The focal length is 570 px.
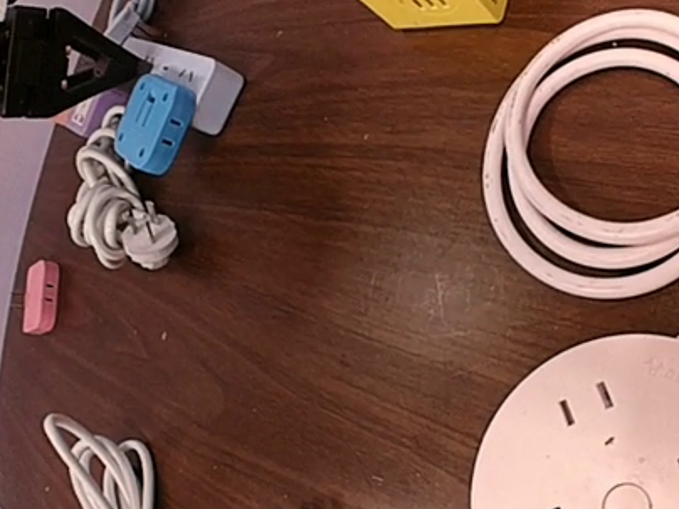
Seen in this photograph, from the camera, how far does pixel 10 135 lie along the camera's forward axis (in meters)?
0.592

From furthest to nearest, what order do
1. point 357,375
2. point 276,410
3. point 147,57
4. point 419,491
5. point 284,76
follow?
1. point 147,57
2. point 284,76
3. point 276,410
4. point 357,375
5. point 419,491

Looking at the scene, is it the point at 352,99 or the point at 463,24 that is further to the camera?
the point at 352,99

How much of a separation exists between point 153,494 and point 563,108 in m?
0.312

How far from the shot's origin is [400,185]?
0.811ft

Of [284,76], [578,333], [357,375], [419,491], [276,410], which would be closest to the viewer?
[578,333]

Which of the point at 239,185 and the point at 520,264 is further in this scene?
the point at 239,185

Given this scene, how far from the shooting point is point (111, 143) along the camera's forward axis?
16.48 inches

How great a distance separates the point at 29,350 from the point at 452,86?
493 millimetres

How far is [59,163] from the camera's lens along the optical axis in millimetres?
557

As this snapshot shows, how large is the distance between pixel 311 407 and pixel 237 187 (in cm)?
13.8

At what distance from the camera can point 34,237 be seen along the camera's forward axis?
22.37 inches

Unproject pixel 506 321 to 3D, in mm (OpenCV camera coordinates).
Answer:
(61, 24, 201)

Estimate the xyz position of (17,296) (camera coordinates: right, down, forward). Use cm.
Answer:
(-36.7, 4.2, 57.8)

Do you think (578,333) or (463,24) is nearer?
(578,333)

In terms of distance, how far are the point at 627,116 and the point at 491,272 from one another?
0.258 feet

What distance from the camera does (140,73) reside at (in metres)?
0.379

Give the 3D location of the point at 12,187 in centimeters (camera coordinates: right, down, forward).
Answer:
(-39.1, -8.3, 60.3)

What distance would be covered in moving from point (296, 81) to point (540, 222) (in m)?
0.177

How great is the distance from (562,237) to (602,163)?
33 mm

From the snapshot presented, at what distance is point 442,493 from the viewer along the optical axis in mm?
202

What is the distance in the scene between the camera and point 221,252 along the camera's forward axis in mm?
323

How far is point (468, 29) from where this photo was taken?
24.2cm
